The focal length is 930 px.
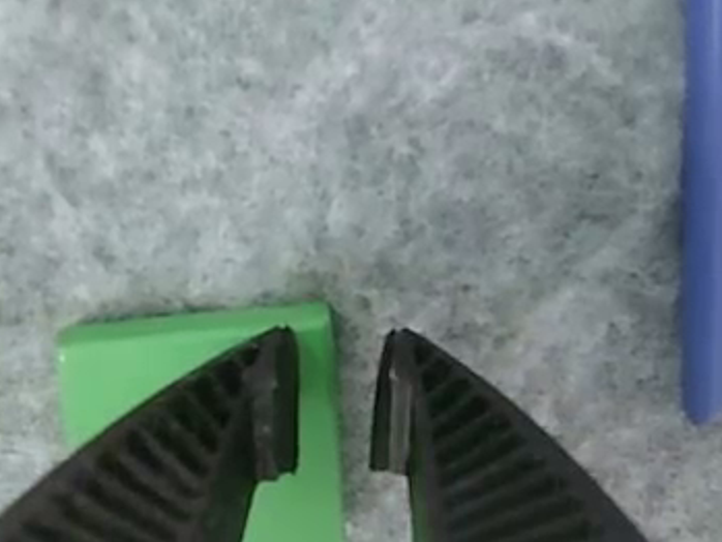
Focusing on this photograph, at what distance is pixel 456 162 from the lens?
12.2 centimetres

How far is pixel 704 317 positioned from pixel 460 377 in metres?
0.035

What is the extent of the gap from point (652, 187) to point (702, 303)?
0.64 inches

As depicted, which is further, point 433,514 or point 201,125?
point 201,125

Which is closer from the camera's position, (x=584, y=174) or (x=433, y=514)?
(x=433, y=514)

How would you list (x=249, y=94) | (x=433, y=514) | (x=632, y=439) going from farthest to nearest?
(x=632, y=439) > (x=249, y=94) > (x=433, y=514)

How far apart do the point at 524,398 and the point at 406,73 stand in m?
0.050

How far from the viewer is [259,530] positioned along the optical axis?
0.132m

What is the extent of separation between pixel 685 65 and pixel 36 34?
8.1cm

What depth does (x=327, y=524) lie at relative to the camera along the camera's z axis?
0.133 m

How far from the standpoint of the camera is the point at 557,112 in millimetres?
120

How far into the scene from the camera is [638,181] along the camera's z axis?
0.124 m

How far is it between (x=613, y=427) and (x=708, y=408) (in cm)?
1.5

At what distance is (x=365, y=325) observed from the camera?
0.130 m

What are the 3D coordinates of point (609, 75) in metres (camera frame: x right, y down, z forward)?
(0.032, -0.025, 0.118)

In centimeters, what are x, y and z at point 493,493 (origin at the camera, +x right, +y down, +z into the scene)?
(1.3, 2.2, 9.6)

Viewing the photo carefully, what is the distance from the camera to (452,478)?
0.099 meters

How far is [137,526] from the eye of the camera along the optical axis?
0.090 meters

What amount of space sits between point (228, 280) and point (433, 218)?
29mm

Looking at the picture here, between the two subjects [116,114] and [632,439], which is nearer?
[116,114]

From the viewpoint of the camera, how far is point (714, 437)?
139 mm

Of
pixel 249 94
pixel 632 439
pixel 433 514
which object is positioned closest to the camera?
pixel 433 514

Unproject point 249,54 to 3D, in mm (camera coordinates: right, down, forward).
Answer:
(-14, -27, 115)
